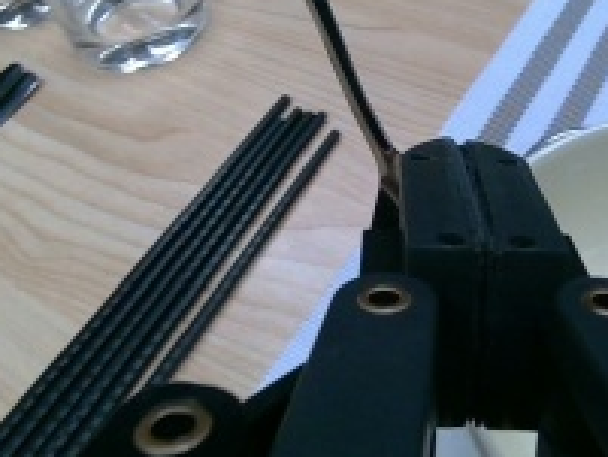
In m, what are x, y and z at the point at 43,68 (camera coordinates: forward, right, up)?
(0.315, -0.117, 0.074)

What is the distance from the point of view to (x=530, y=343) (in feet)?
0.261

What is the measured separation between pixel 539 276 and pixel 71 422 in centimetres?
17.5

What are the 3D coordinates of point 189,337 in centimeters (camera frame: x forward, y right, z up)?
(22.4, -3.6, -3.5)

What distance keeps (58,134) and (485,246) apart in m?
0.245

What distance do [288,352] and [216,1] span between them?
0.626 ft

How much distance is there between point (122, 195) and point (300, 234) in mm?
74

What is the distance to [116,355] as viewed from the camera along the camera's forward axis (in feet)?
0.737

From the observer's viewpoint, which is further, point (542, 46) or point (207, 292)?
point (542, 46)

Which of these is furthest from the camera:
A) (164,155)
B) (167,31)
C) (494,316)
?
(167,31)

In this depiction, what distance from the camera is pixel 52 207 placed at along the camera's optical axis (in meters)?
0.267

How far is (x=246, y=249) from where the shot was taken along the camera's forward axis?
239 millimetres

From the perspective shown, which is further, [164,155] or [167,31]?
[167,31]

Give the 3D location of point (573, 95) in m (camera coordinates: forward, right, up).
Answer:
(0.258, 0.112, 0.055)

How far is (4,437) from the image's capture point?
0.216 meters

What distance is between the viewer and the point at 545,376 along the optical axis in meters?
0.079

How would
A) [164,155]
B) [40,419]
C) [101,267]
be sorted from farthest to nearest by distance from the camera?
[164,155] → [101,267] → [40,419]

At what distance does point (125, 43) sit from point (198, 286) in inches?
4.90

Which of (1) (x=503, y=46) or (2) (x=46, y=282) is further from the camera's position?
(1) (x=503, y=46)

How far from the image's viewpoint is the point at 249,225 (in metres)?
0.247

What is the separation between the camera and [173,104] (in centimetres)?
28.9

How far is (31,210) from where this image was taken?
0.878 ft

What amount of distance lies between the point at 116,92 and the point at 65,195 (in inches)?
2.21
